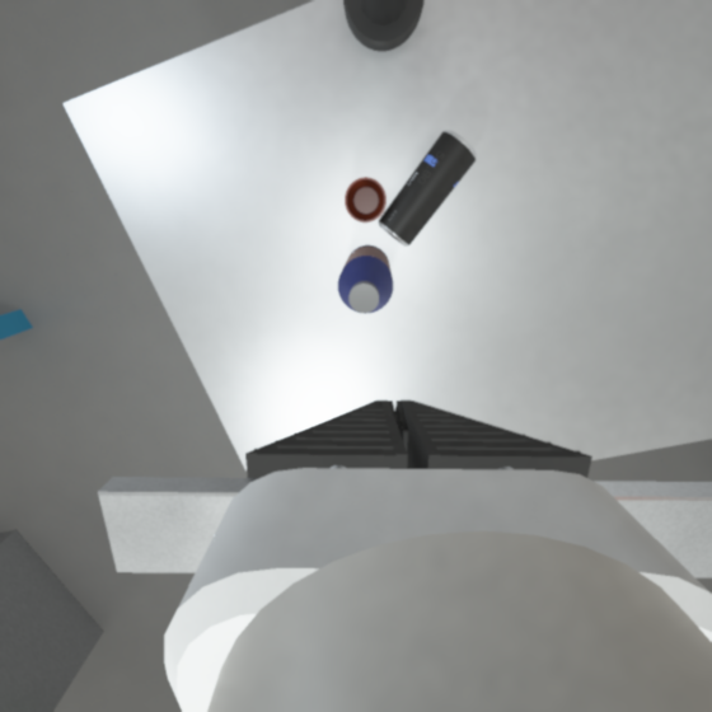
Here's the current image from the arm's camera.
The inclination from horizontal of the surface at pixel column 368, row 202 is 1 deg.
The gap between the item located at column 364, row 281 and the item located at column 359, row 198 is 3.1 cm.
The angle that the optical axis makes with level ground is 67 deg.
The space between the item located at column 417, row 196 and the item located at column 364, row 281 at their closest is 2.4 cm.
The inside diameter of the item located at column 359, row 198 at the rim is 4.8 cm.
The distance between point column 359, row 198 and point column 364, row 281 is 18.6 cm.
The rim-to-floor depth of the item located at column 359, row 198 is 4.0 cm.
